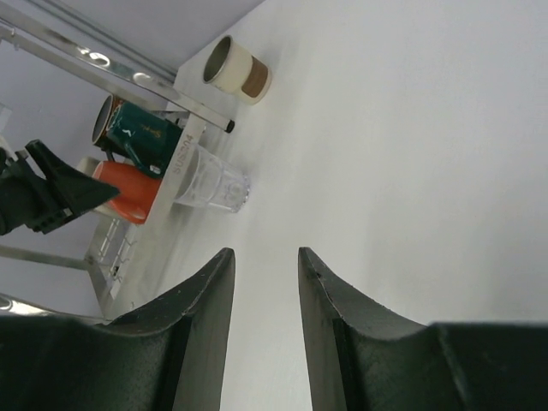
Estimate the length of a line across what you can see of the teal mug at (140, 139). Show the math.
Physical size ≈ 8.2 cm
Edge pixels: (131, 159), (152, 114)
Size in pixels = √((152 − 131)² + (159 − 114)²) = 50 px
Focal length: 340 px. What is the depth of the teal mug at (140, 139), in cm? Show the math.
Depth = focal length × physical size / size in pixels = 340 × 8.2 / 50 = 55.8 cm
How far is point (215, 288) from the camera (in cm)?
9.6
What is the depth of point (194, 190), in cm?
43.3
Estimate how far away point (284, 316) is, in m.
0.35
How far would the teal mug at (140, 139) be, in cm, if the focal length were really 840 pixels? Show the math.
Depth = focal length × physical size / size in pixels = 840 × 8.2 / 50 = 137.8 cm
